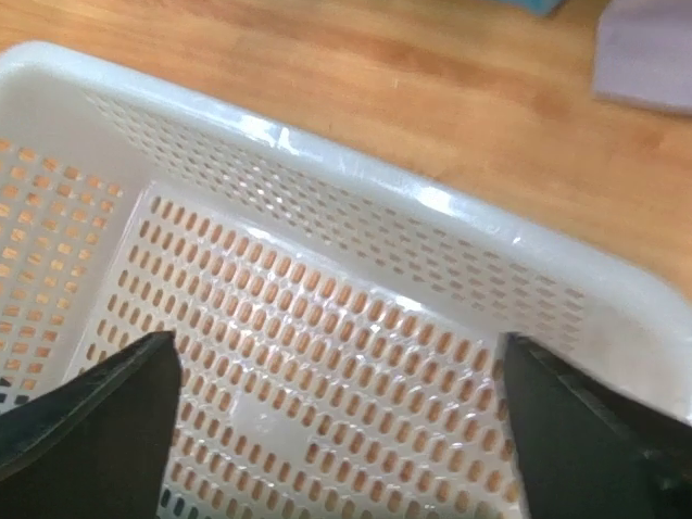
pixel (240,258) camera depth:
0.380 metres.
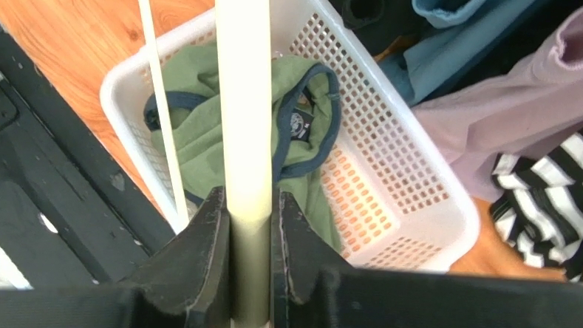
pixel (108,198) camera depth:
0.544 metres.
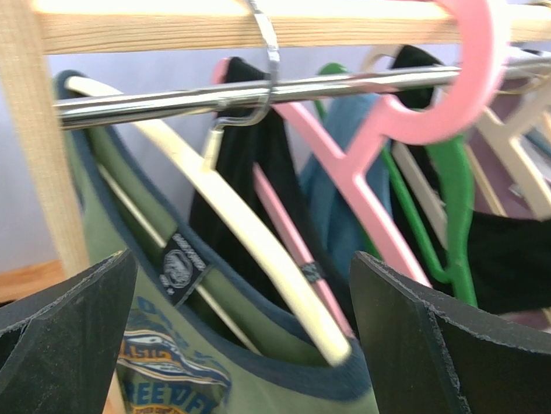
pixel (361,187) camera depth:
0.233 metres.
